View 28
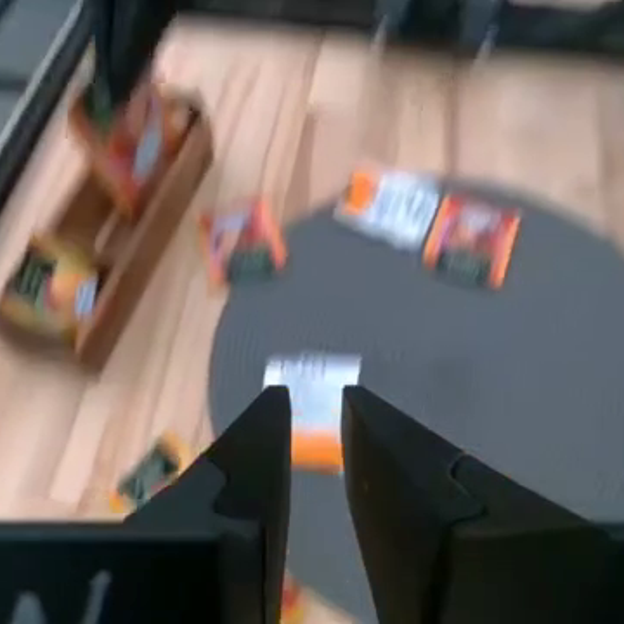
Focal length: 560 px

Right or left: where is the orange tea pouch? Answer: right
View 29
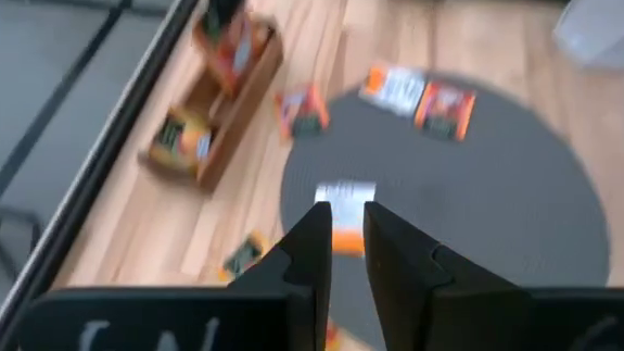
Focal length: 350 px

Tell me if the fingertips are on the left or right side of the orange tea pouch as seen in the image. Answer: left
